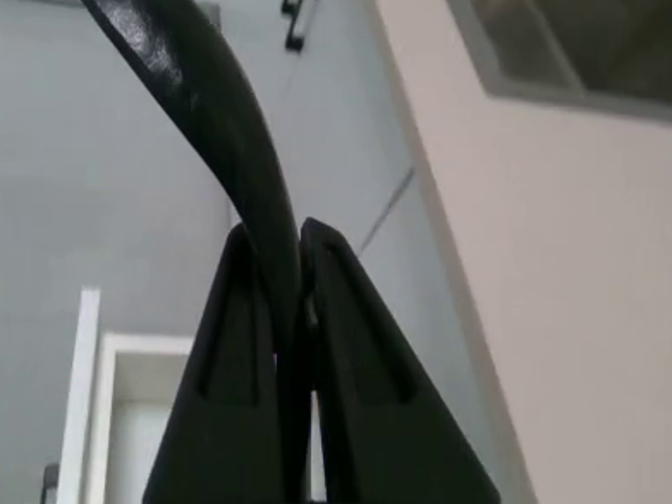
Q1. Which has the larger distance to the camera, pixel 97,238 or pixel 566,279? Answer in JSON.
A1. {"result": "pixel 97,238"}

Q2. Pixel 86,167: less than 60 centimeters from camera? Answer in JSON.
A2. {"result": false}

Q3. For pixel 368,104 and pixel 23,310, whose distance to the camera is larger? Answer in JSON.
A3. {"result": "pixel 23,310"}

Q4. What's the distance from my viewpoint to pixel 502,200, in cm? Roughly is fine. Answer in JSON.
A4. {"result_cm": 38}

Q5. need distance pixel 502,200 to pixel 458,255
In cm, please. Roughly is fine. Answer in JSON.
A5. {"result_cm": 6}

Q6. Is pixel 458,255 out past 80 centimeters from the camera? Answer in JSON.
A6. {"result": false}

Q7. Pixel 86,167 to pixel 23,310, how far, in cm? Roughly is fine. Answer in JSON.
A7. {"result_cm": 37}

